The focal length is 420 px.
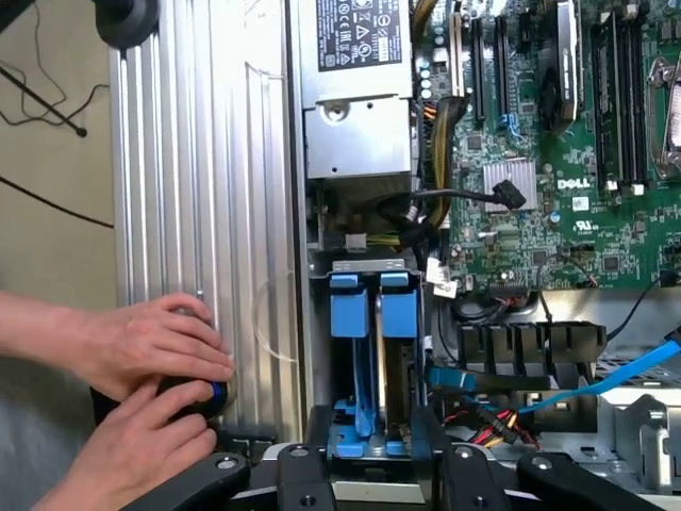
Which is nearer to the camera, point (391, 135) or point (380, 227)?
point (391, 135)

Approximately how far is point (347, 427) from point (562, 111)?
282 millimetres

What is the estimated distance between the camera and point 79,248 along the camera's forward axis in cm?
145.6

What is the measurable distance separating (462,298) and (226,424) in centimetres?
28.3

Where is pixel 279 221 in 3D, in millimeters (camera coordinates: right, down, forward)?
(-64, -41, 444)

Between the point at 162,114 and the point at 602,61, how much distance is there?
439 mm

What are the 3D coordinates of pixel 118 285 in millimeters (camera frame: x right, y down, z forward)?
(-251, 29, 473)

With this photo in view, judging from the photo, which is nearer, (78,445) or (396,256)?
(396,256)

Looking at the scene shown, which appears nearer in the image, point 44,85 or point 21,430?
point 21,430

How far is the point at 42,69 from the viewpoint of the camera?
4.876 ft

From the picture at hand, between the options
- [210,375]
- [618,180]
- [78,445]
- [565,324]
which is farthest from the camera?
[78,445]

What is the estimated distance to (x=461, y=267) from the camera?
0.388m

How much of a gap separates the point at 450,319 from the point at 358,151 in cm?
21.1

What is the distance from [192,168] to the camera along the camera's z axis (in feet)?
1.514

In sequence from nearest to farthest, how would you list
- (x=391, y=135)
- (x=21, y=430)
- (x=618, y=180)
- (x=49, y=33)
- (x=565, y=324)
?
(x=391, y=135), (x=565, y=324), (x=618, y=180), (x=21, y=430), (x=49, y=33)

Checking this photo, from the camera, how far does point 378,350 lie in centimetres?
26.8

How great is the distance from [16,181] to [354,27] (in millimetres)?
1740

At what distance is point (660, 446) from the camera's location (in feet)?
0.753

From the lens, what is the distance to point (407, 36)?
0.811 feet

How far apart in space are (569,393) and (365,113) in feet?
0.709

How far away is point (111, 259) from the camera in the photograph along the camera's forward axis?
1.428 metres

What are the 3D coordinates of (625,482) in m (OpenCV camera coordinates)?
(0.176, 0.137, 0.255)

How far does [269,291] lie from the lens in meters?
0.445
